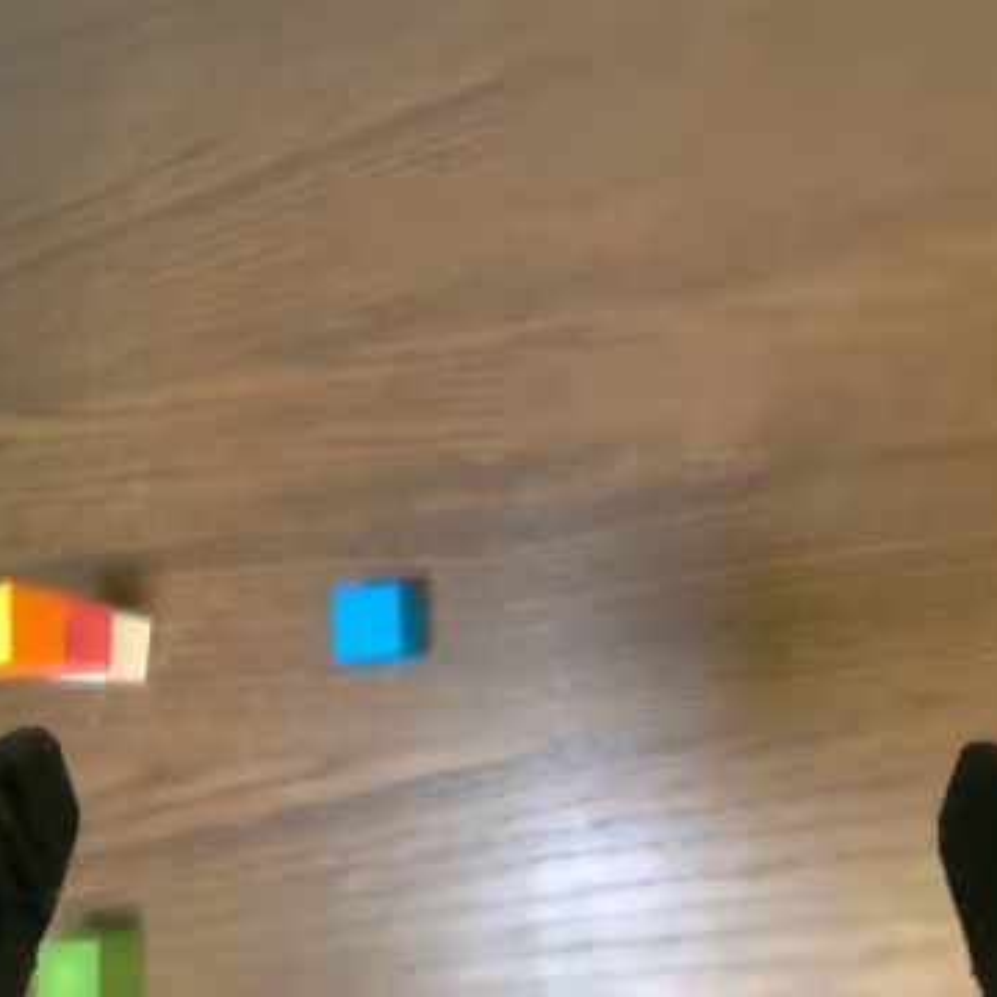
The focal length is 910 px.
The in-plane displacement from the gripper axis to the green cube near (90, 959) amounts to 16 cm left and 24 cm down.
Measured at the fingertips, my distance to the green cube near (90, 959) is 32 cm.
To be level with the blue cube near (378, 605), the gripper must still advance 19 cm.
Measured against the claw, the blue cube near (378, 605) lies left.
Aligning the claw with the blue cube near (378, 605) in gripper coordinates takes 5 cm left and 11 cm down.
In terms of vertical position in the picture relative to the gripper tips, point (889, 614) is further up.
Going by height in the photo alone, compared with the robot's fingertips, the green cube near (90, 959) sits lower.
